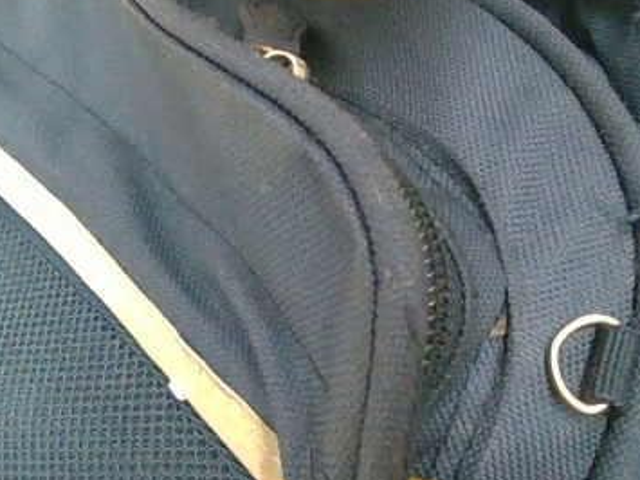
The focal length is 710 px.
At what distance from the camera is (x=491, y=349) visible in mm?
103

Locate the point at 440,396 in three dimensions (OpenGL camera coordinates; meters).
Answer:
(0.017, -0.022, -0.098)

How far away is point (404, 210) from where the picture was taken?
0.274 ft

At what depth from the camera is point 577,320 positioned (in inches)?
4.16

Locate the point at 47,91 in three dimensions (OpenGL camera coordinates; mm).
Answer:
(-59, 32, -153)

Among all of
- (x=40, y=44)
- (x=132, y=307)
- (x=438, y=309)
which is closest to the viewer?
(x=438, y=309)

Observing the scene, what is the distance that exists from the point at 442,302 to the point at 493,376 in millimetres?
17

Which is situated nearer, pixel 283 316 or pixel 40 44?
pixel 283 316

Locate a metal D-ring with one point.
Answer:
[585, 365]

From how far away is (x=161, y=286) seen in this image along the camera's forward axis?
116 millimetres

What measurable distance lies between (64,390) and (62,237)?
0.029 metres

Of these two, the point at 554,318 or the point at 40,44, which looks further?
the point at 40,44

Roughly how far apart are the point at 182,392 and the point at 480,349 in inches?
1.80

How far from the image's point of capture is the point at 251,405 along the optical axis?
10.1 centimetres

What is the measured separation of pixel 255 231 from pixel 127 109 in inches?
1.88

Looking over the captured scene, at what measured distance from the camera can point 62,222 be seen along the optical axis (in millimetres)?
133

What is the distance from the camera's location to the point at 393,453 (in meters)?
0.071

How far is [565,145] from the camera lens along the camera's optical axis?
0.385 feet
